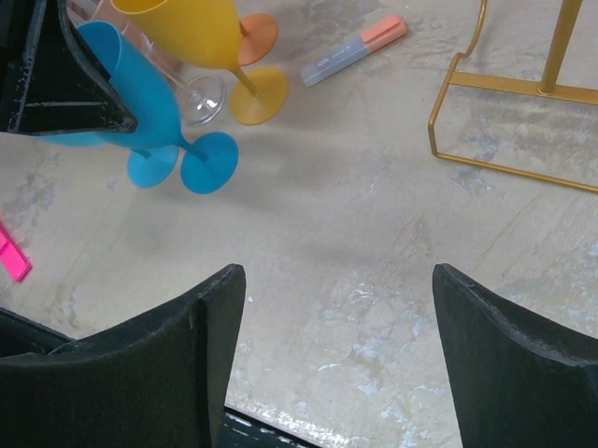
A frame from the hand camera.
Prompt: Is the spot at (x=450, y=134) farther from the camera than the spot at (x=554, y=191), or is it the other way around?
Response: The spot at (x=450, y=134).

Prompt: Give me the range from the camera to the spot at (x=78, y=303). Give it in centimeters.
Response: About 48.8 cm.

Prompt: When you look at this picture and think about how far things are from the camera, which would you say is nearer, the spot at (x=266, y=193) or the spot at (x=6, y=229)?
Response: The spot at (x=266, y=193).

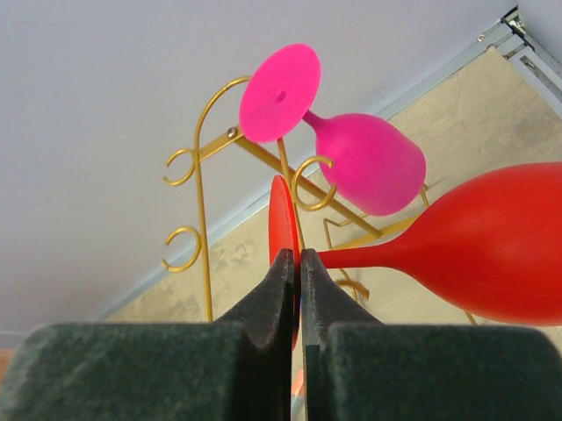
Prompt: Is the spot at (x=361, y=32) farther from the camera than the spot at (x=506, y=181), or is it the other way around?
Response: The spot at (x=361, y=32).

Prompt: Give me the range from the camera to the spot at (x=334, y=25). Give it in centimeters.
Response: About 48.2 cm.

Prompt: When you look at this picture and think about how far things are from the camera, which would you say is nearer, the spot at (x=159, y=310) or the spot at (x=410, y=75)?
Response: The spot at (x=410, y=75).

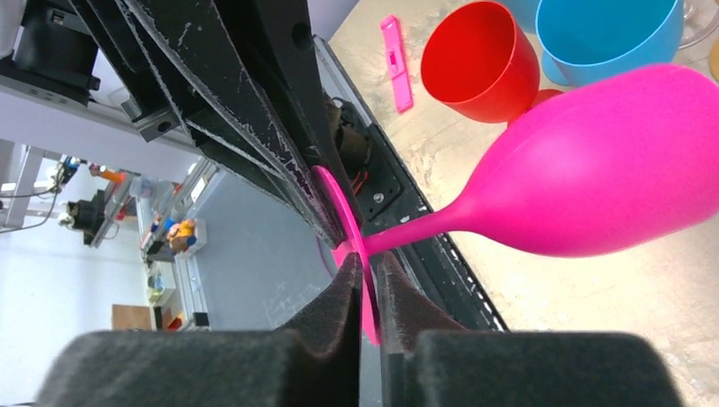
Prompt: Is the spot at (x=545, y=175) farther from the camera than the spot at (x=52, y=282), or is it the other way around?
Response: The spot at (x=52, y=282).

Prompt: Give me the range from the camera to the spot at (x=683, y=303). Give it in centimeters.
Response: About 31.1 cm.

Prompt: When you look at this picture and think about how far things are from the camera, which would you say is nearer, the spot at (x=688, y=16) or the spot at (x=251, y=137)?
Response: The spot at (x=251, y=137).

